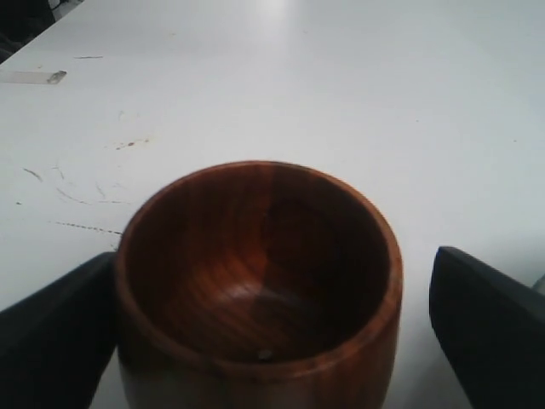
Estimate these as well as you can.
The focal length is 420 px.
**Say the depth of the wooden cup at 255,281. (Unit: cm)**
~14.2 centimetres.

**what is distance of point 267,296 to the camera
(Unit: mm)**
~141 millimetres.

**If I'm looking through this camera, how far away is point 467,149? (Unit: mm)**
~280 millimetres.

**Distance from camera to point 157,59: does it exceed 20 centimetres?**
Yes.

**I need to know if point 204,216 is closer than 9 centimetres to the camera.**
No.

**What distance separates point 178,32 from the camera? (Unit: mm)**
~422 millimetres.

